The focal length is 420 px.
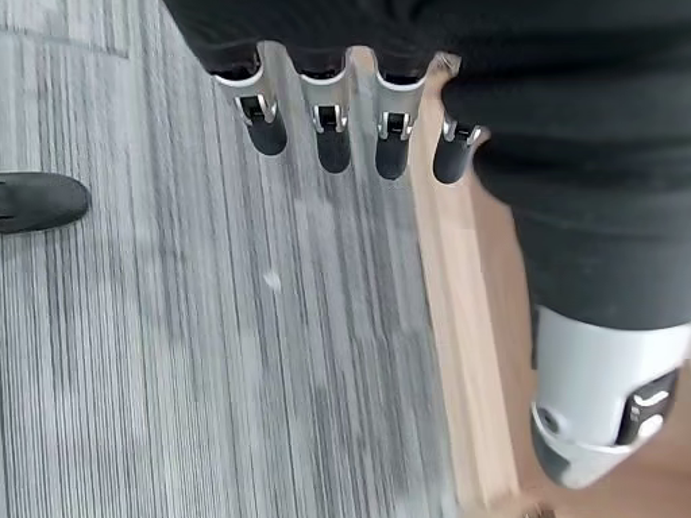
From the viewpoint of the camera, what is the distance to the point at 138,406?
0.539 metres

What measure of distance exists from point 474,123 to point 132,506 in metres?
0.619

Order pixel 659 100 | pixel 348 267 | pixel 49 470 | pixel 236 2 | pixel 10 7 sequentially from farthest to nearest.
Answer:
pixel 348 267 → pixel 10 7 → pixel 49 470 → pixel 236 2 → pixel 659 100

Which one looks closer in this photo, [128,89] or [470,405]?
[128,89]

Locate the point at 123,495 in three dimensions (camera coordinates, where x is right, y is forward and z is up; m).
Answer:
(-0.266, 0.512, -0.285)

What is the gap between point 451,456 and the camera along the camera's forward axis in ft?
2.614

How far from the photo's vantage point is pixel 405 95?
0.476ft

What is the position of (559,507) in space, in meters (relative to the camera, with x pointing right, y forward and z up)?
(0.366, 0.699, -0.426)

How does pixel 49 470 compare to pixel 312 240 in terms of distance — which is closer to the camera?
pixel 49 470

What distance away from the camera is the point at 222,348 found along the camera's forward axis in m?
0.607

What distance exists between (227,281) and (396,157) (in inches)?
19.48

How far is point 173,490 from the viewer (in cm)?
54.1

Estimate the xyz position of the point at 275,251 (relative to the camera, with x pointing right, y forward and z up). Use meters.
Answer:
(-0.110, 0.682, 0.011)

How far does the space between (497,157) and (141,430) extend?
0.594 m

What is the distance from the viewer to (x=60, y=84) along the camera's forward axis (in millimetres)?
563

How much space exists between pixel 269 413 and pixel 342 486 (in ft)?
0.575

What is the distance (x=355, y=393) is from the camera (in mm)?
711

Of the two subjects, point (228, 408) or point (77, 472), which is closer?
point (77, 472)

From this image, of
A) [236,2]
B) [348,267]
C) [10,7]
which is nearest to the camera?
[236,2]

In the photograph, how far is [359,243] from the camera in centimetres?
77.7

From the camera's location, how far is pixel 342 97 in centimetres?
15.1

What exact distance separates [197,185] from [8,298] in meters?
0.265

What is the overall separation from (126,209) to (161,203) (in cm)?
4.5
